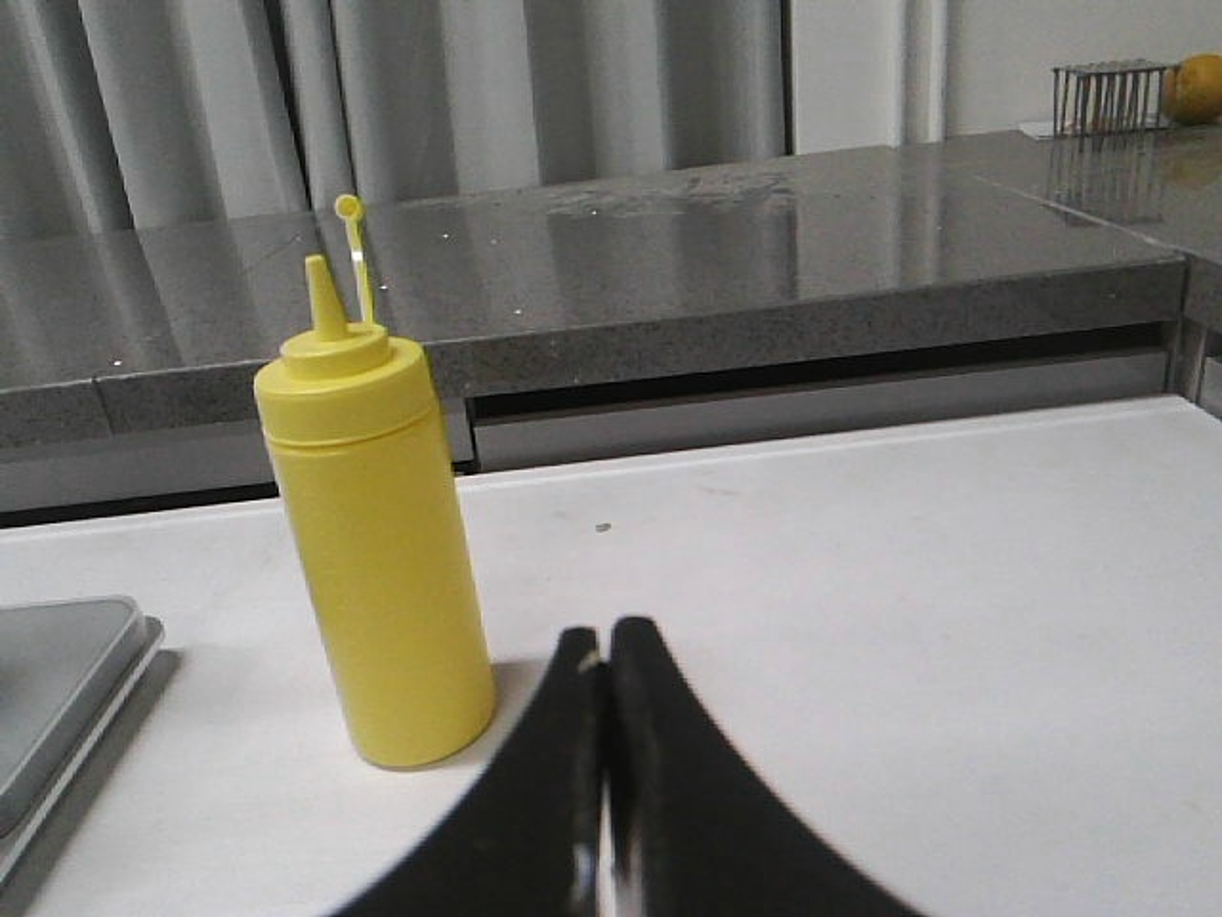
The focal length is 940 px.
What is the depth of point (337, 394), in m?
0.312
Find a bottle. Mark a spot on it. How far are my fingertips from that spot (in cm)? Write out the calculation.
Where the fingertips would meet: pixel (629, 695), depth ≈ 11.7 cm
Bottle: pixel (350, 411), depth ≈ 31.5 cm
Forward = object depth - fingertip depth = 31.5 - 11.7 = 19.8 cm
Right of the fingertips ≈ -8.8 cm
Down from the fingertips ≈ -4.0 cm
Straight-line distance = √(forward² + right² + down²) = √(19.8² + (-8.8)² + (-4.0)²) = 22.0 cm
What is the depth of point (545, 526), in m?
0.549
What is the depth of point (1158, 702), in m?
0.366
